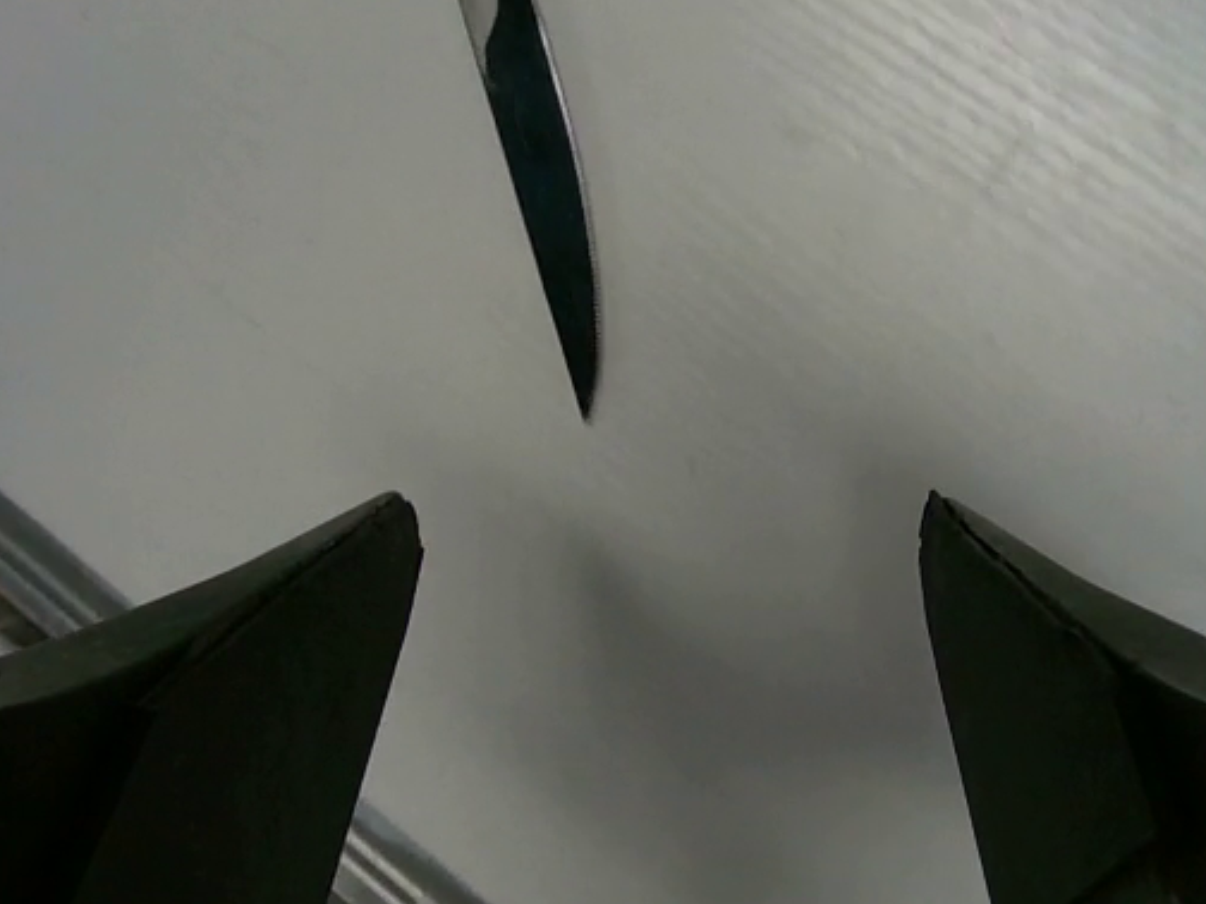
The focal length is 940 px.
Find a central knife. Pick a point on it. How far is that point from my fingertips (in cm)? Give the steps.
Where the fingertips would meet: pixel (666, 518), depth ≈ 14.9 cm
Central knife: pixel (510, 51), depth ≈ 21.3 cm
Forward = object depth − fingertip depth = 21.3 − 14.9 = 6.4 cm
Right of the fingertips ≈ -3.8 cm
Down from the fingertips ≈ -9.9 cm
Total distance = √(forward² + right² + down²) = √(6.4² + (-3.8)² + (-9.9)²) = 12.4 cm
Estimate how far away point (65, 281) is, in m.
0.255
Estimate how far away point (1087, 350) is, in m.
0.194
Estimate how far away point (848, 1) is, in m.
0.196
